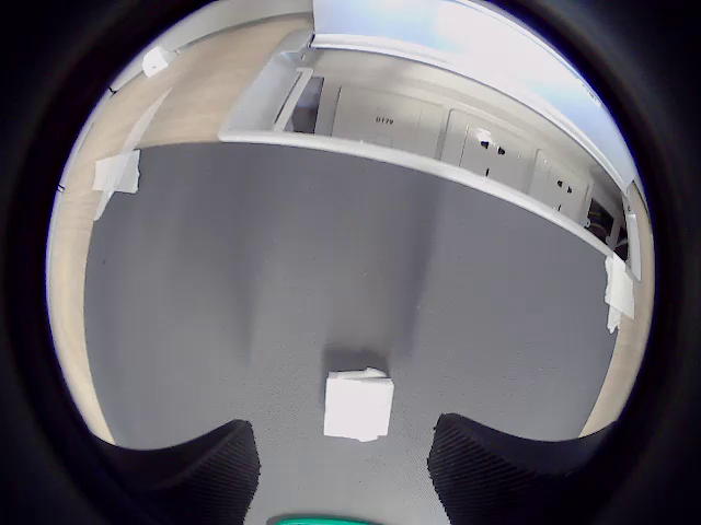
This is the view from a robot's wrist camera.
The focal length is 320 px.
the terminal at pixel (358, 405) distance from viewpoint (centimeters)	10.4
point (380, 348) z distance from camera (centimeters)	11.3
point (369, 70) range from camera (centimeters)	19.3
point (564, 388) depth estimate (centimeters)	10.8
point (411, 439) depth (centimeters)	10.9
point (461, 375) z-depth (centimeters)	11.1
